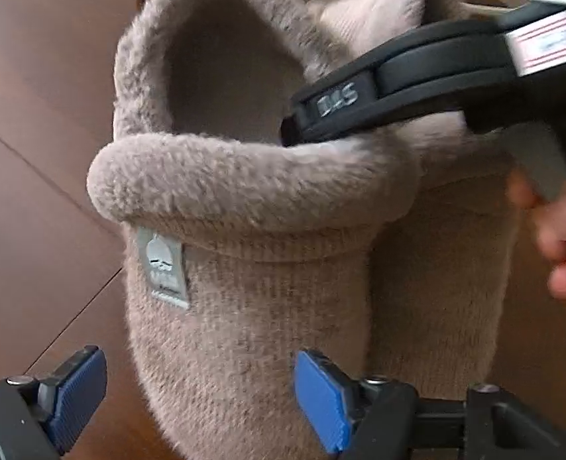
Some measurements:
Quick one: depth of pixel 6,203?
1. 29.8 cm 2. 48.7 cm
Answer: 1
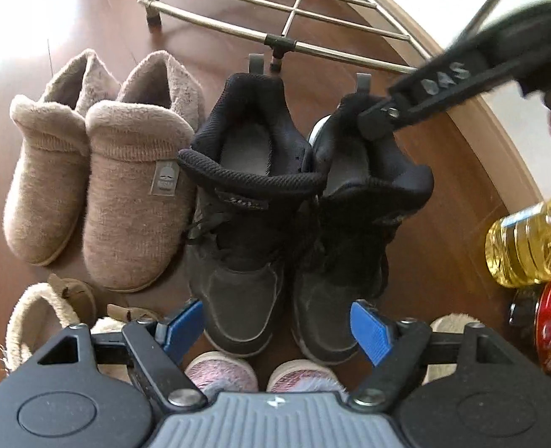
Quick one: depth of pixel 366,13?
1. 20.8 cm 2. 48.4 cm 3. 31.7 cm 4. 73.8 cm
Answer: 2
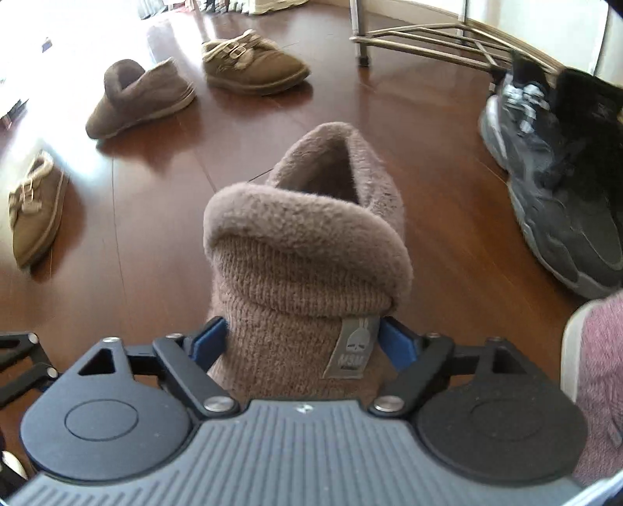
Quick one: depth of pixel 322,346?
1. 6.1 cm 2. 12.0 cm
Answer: 2
